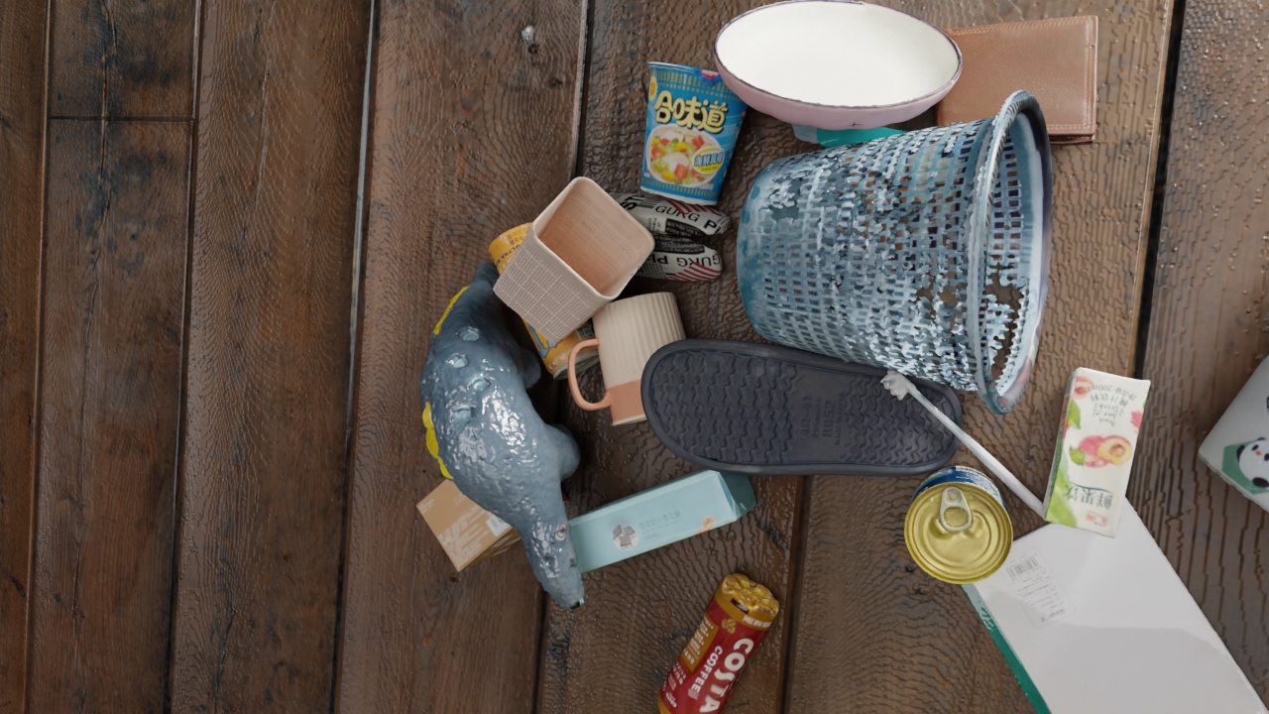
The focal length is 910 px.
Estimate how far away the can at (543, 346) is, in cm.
87.3
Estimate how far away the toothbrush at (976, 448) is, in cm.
73.5
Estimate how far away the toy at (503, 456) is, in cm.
81.1
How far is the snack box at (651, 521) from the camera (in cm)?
83.0
